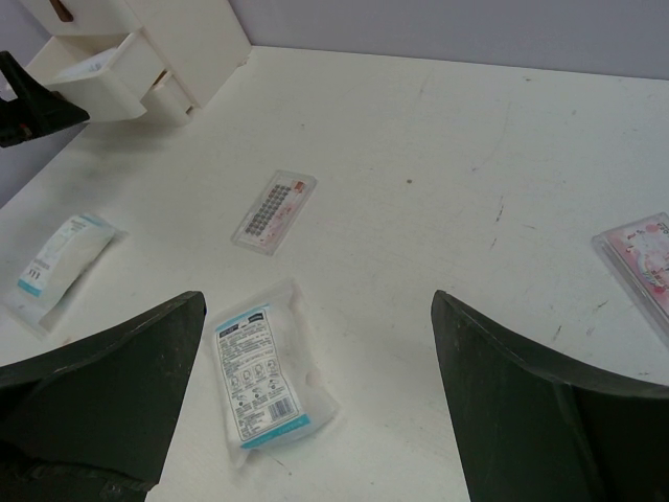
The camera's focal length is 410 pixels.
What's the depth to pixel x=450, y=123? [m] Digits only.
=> 0.511
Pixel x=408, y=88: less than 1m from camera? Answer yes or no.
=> yes
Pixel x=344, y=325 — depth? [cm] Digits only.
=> 41.0
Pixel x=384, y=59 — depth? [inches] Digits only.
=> 24.7
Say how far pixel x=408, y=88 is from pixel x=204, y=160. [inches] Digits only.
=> 12.8
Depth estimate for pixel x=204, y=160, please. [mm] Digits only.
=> 635
